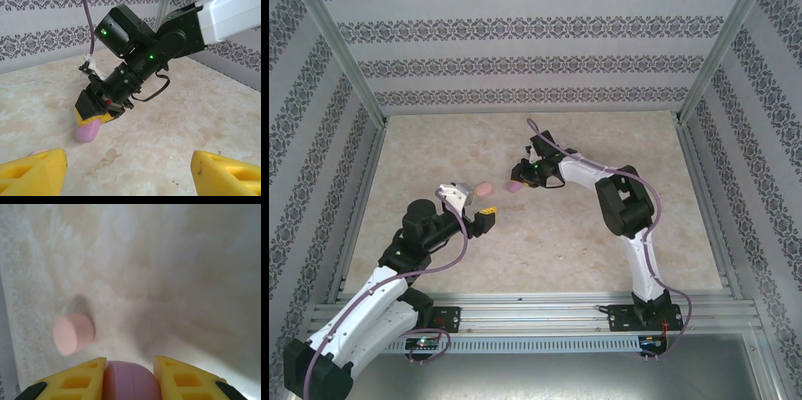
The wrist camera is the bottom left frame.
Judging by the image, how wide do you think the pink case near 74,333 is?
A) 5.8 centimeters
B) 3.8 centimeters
B) 3.8 centimeters
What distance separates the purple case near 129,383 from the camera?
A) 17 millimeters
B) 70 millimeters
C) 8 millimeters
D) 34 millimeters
B) 70 millimeters
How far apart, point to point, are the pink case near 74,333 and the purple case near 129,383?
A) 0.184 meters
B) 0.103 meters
B) 0.103 meters
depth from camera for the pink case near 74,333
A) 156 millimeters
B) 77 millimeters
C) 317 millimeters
A) 156 millimeters
